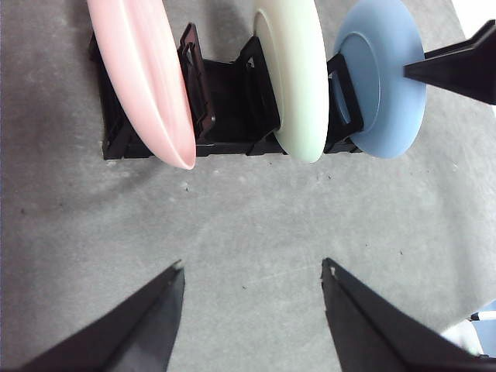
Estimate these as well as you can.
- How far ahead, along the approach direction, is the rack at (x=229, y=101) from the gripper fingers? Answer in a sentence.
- The fingertips would draw even with the rack at (x=229, y=101) after a forward move of 322 millimetres.
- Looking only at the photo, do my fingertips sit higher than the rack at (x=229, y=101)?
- No.
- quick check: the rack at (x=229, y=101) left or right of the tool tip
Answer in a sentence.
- Compared with the jaws, the rack at (x=229, y=101) is off to the left.
